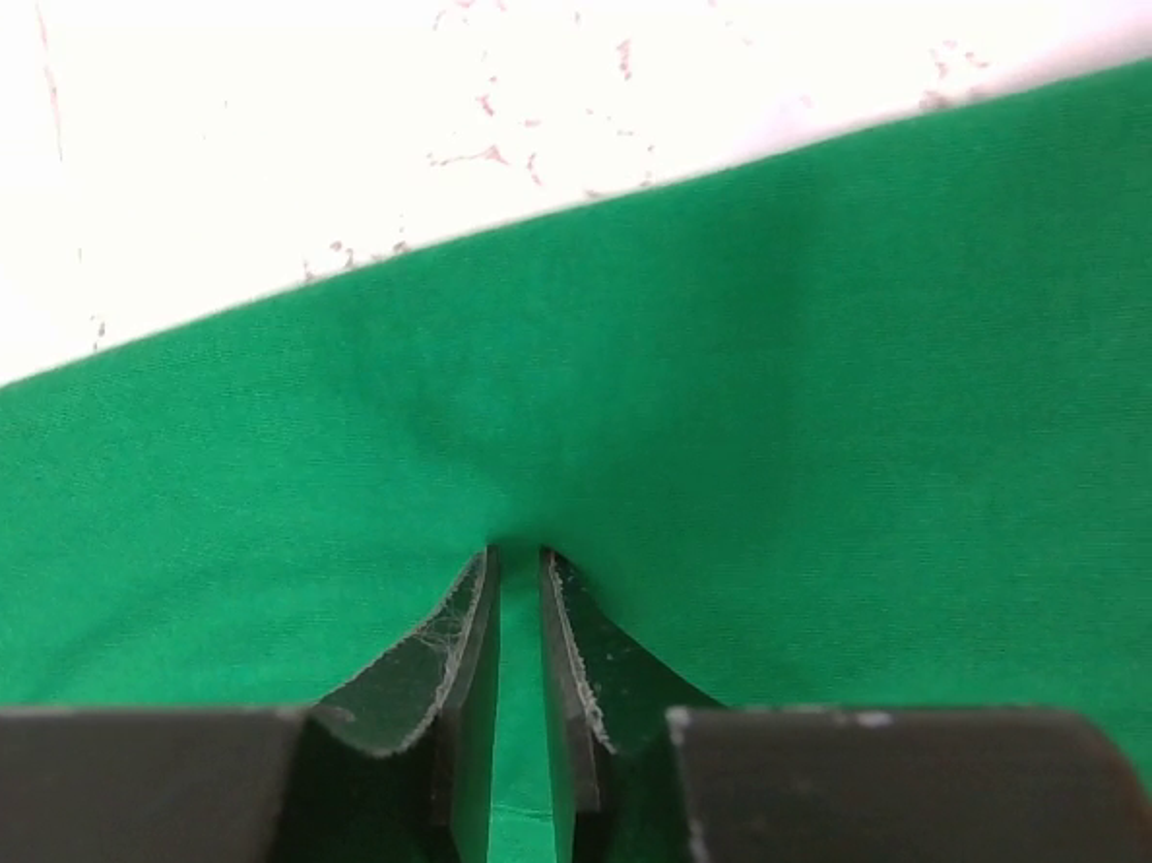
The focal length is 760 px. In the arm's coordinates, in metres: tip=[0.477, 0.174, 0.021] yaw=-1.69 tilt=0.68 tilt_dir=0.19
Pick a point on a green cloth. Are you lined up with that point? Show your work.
Green cloth: at (817, 396)
Where the gripper would land if lowered straight down: (524, 563)
Error right in the image ≈ 0.053 m
Error up in the image ≈ 0.036 m
Image right, in the arm's axes = (cos(yaw), sin(yaw)) = (cos(-1.69), sin(-1.69)) = (-0.119, -0.993)
Image up, in the arm's axes = (-sin(yaw), cos(yaw)) = (0.993, -0.119)
Move = error right · image right + error up · image up = 0.053 · (-0.119, -0.993) + 0.036 · (0.993, -0.119) = (0.029, -0.057) m
Goal = tip + move = (0.477, 0.174) + (0.029, -0.057) = (0.506, 0.117) m
Length of the move = √(0.029² + (-0.057)²) = 0.064 m
Lined up (within 0.02 m)? 0.064 ≥ 0.02, so no
